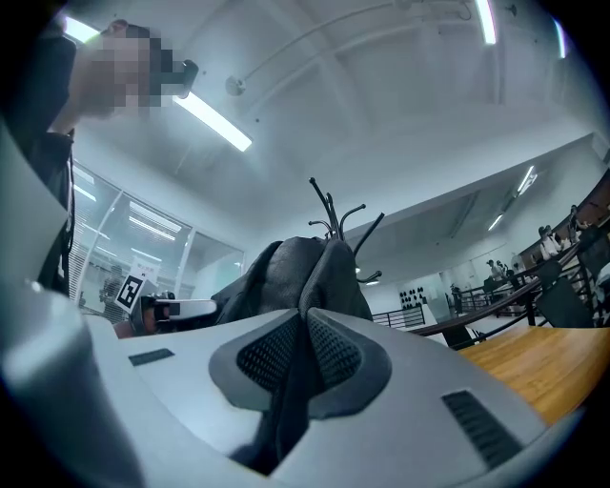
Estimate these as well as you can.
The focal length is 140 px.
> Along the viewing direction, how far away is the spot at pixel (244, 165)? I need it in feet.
approx. 6.9 ft
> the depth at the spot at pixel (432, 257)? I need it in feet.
approx. 15.4 ft
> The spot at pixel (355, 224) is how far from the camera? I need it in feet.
approx. 5.4 ft
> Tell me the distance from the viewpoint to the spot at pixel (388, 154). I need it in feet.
approx. 5.8 ft
